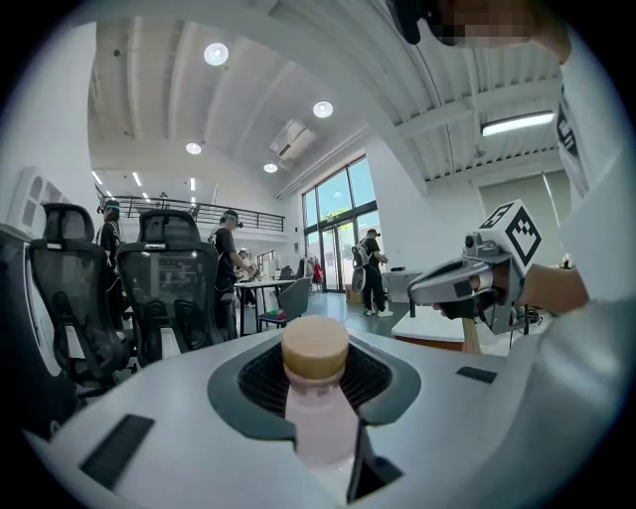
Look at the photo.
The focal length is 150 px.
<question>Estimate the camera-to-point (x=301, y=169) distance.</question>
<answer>17.9 feet</answer>
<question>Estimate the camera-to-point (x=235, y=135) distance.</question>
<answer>13.1 feet</answer>
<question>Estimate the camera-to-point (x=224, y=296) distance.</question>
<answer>2.8 feet</answer>
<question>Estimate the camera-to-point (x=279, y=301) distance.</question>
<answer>4.1 feet</answer>
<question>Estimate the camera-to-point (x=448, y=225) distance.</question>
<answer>8.1 feet</answer>
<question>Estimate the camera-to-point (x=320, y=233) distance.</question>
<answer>18.5 feet</answer>
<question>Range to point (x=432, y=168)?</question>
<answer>7.3 feet</answer>
